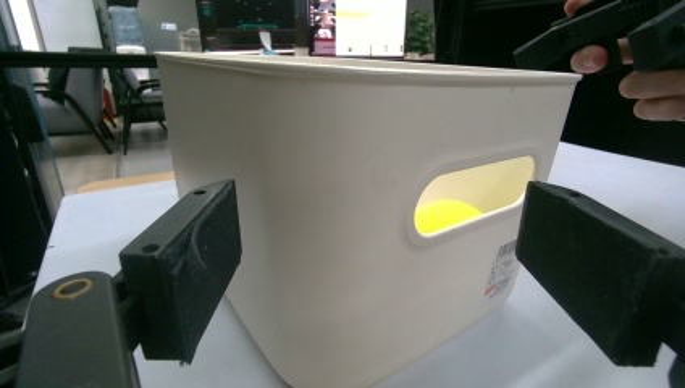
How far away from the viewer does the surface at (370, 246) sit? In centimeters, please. It's about 13.7 centimeters away.
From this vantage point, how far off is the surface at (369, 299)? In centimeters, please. The camera is 15.0 centimeters from the surface at (369, 299).
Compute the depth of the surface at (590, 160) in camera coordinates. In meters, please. Maybe 0.590 meters.
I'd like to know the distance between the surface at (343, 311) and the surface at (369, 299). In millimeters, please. Roughly 12 millimeters in a straight line.
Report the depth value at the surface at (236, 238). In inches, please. 3.9 inches, roughly.
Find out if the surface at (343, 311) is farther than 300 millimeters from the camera No
